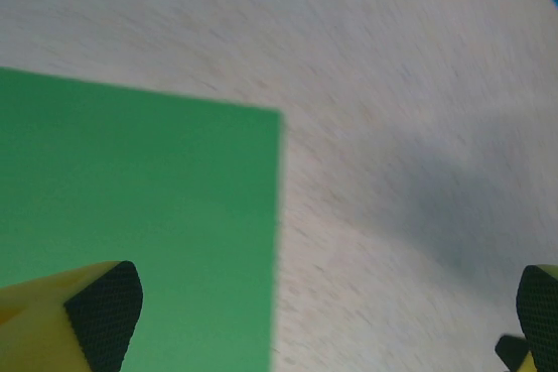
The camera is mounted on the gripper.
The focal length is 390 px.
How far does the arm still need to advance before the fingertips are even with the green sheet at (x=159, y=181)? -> 4.9 inches
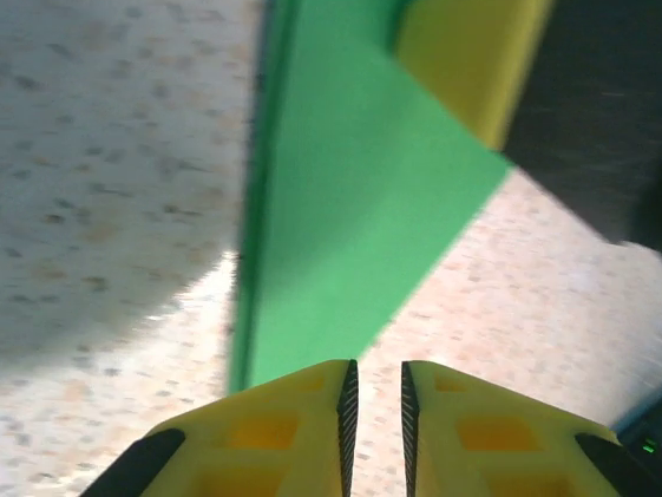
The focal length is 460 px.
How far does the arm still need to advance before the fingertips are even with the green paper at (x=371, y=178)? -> 1.9 inches
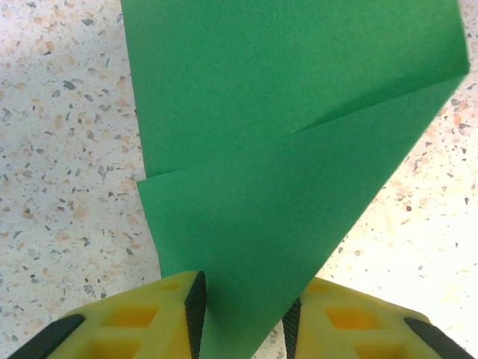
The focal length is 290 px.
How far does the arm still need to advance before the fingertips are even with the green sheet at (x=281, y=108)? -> 1.0 inches
